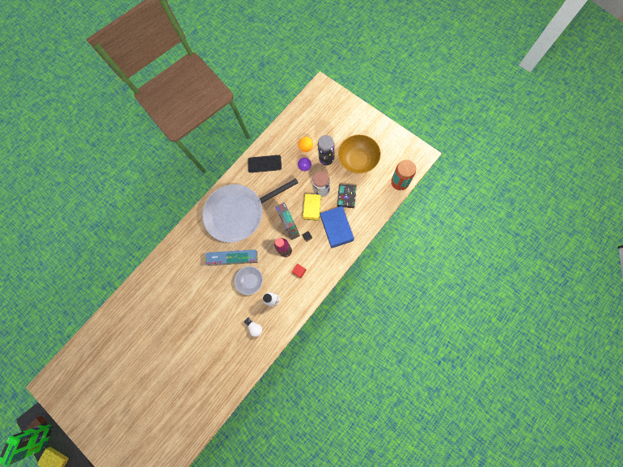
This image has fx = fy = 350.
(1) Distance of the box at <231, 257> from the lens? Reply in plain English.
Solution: The box at <231, 257> is at a depth of 1.35 m.
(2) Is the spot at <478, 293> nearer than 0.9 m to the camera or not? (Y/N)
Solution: N
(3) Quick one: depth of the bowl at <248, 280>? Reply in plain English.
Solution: The distance between the camera and the bowl at <248, 280> comes out to 1.36 m.
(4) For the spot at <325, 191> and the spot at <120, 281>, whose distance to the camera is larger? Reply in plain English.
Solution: Of the spot at <325, 191> and the spot at <120, 281>, the more distant from the viewpoint is the spot at <120, 281>.
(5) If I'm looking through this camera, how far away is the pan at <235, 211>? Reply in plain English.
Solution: The z-distance from the camera to the pan at <235, 211> is 1.43 m.
